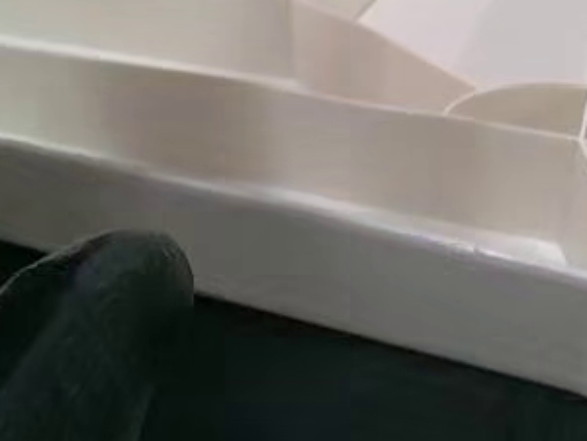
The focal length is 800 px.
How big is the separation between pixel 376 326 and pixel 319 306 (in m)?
0.013

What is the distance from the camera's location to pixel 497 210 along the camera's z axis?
0.517ft

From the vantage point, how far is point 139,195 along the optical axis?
178mm

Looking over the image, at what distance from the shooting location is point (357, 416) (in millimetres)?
166

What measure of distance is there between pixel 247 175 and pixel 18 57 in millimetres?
62

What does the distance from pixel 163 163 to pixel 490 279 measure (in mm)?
75

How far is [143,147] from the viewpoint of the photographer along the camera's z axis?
17.9cm

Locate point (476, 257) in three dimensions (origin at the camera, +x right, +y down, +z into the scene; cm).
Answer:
(3.6, 0.7, 15.2)

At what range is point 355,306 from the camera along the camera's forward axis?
17.5 cm

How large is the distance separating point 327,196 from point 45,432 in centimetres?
11.0

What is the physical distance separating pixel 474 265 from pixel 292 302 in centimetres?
4.6

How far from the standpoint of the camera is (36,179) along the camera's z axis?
0.189m

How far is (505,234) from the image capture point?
0.521 feet

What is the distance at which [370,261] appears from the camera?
16.4 cm

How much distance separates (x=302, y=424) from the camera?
0.165 metres

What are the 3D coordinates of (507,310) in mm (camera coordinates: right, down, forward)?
(43, 18, 157)

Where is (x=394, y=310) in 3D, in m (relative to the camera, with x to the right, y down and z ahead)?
(0.022, 0.019, 0.170)
